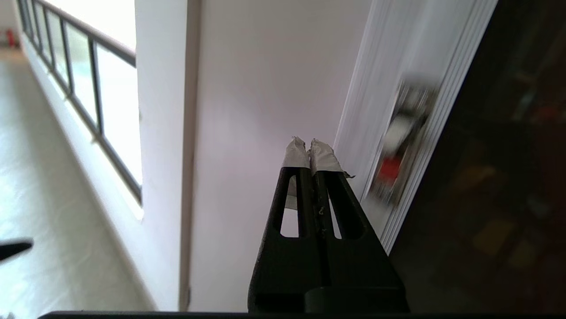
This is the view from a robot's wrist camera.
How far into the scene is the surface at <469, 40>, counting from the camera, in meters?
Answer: 0.174 m
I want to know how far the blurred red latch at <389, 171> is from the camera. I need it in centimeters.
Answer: 20.9 cm
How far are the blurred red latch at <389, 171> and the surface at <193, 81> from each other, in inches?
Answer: 32.0 in
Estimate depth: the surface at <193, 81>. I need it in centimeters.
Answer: 88.9 cm
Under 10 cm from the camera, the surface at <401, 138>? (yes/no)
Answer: no
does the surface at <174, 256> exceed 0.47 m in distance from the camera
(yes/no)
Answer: yes
